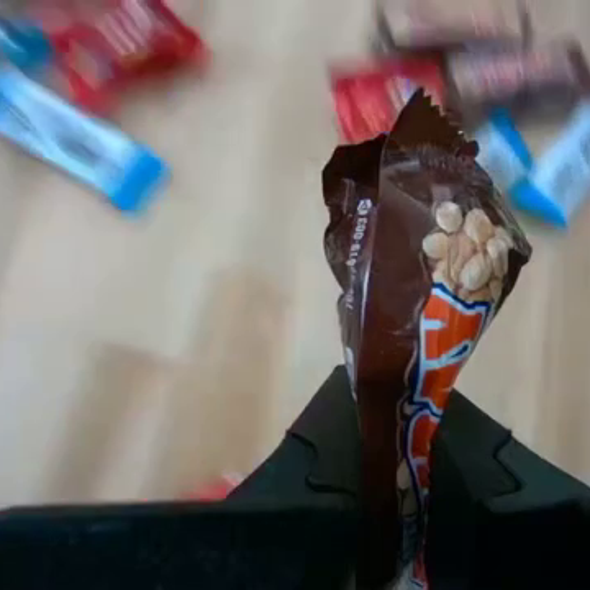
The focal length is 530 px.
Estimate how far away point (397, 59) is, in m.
0.300
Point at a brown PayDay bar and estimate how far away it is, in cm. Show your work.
Position in the image: (533, 81)
Edges: (520, 51), (526, 113)
Span in pixels = sqrt((526 - 520)**2 + (113 - 51)**2) = 62 px
Real span ~ 3.5 cm
Distance from the camera = focal length * real span / span in pixels = 530 * 3.5 / 62 = 29.9 cm
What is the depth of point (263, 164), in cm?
28.4
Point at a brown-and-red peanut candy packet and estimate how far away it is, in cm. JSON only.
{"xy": [426, 251], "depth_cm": 7.5}
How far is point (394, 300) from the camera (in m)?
0.075
